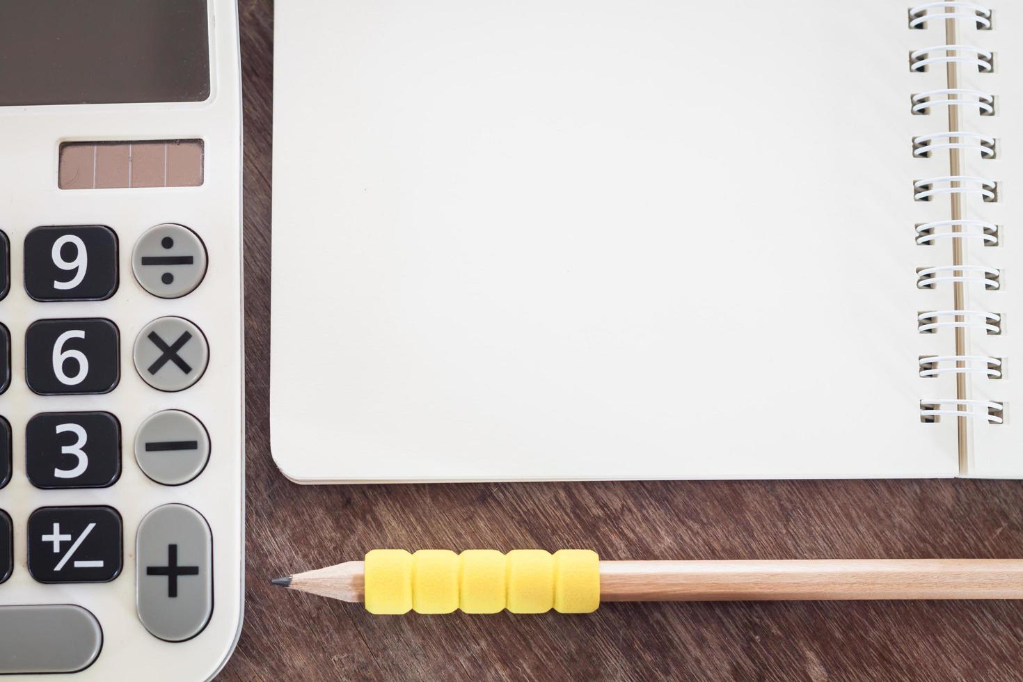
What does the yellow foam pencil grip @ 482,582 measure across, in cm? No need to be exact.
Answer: I'd put it at 1 centimetre.
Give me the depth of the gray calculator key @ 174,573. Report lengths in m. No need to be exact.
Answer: It's about 0.17 metres away.
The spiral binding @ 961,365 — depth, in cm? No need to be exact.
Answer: Estimated at 18 centimetres.
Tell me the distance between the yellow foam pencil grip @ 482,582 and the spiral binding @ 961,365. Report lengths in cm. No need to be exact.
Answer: roughly 10 centimetres
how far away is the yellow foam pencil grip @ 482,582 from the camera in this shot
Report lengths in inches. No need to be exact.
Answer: Roughly 7 inches from the viewpoint.
